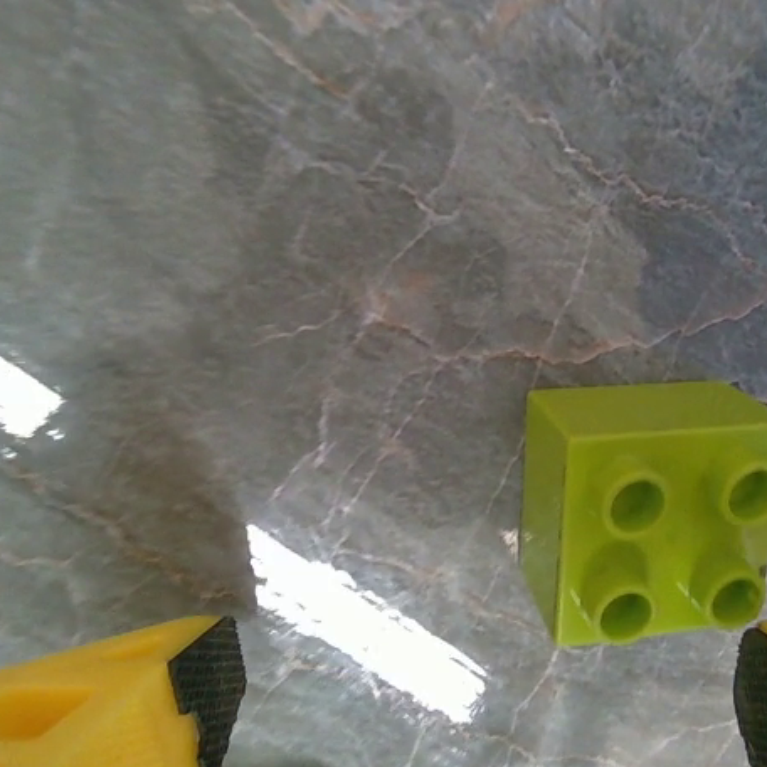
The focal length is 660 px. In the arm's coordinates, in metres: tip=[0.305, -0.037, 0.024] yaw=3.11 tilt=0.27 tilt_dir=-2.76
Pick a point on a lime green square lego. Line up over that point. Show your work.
Lime green square lego: at (655, 483)
Going straight down, the gripper lands at: (467, 590)
Error right in the image ≈ 0.020 m
Error up in the image ≈ 0.026 m
Image right, in the arm's axes = (cos(yaw), sin(yaw)) = (cos(3.11), sin(3.11)) = (-1.000, 0.032)
Image up, in the arm's axes = (-sin(yaw), cos(yaw)) = (-0.032, -1.000)
Move = error right × image right + error up × image up = 0.020 × (-1.000, 0.032) + 0.026 × (-0.032, -1.000) = (-0.021, -0.025) m
Goal = tip + move = (0.305, -0.037) + (-0.021, -0.025) = (0.284, -0.062) m
Distance to move = √((-0.021)² + (-0.025)²) = 0.033 m
Lined up before the move (within 0.02 m)? 0.033 ≥ 0.02, so no
